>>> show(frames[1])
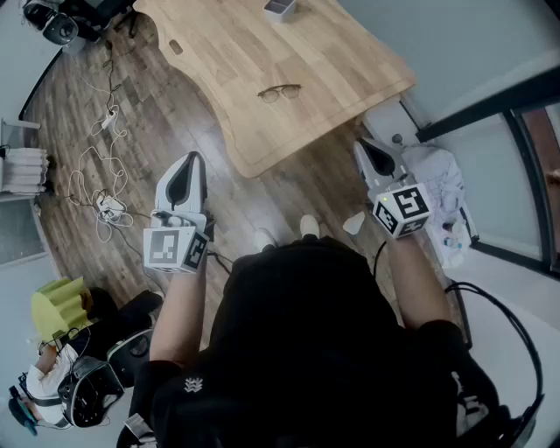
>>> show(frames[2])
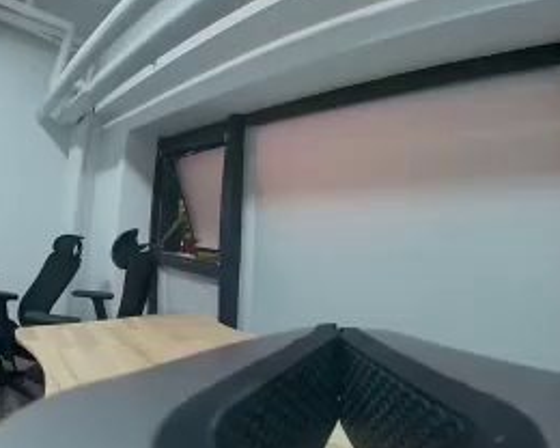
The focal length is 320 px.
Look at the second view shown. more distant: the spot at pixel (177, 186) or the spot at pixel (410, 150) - The spot at pixel (177, 186)
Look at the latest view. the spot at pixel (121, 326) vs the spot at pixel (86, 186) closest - The spot at pixel (121, 326)
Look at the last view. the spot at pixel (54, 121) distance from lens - 2.87 metres
